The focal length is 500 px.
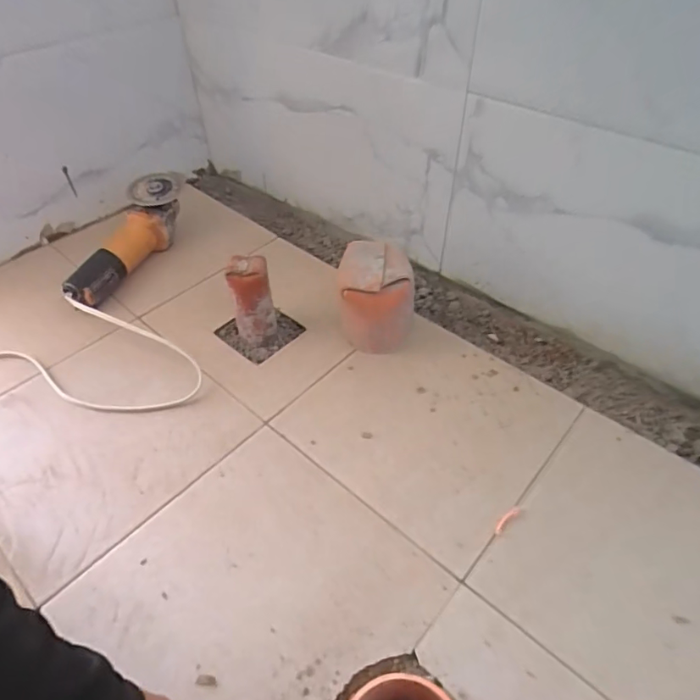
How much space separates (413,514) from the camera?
1.812 ft

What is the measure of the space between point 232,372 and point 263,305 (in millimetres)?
105

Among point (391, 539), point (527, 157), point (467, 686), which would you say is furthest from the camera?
point (527, 157)

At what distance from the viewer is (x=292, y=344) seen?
743 mm

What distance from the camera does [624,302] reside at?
2.158ft

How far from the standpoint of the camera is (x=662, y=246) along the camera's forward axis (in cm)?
57.2

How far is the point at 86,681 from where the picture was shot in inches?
10.65

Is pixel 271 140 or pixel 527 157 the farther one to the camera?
pixel 271 140

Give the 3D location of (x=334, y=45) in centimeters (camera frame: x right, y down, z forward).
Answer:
(-2.2, -43.3, 70.8)

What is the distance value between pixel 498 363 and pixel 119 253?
642 millimetres

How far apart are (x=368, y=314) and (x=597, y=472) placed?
343 millimetres

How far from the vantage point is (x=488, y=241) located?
731mm

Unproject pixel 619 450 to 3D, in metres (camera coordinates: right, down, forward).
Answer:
(0.327, 0.122, 0.603)

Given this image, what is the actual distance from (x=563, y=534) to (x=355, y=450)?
248 mm

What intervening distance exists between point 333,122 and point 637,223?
0.479 m

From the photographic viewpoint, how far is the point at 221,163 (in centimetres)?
107.6

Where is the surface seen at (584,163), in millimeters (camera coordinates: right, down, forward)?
(268, -213, 570)

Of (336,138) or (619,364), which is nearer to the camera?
(619,364)

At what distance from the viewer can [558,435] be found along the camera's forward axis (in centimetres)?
62.2

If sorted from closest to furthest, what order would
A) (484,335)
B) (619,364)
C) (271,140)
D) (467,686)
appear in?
(467,686)
(619,364)
(484,335)
(271,140)

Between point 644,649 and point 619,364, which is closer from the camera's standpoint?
point 644,649

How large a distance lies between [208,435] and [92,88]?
0.646 metres

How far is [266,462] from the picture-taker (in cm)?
60.5
